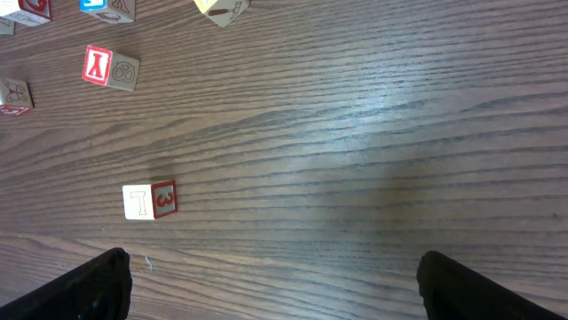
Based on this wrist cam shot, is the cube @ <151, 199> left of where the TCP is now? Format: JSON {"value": true}
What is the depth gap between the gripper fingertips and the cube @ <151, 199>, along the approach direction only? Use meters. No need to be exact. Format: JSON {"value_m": 0.13}
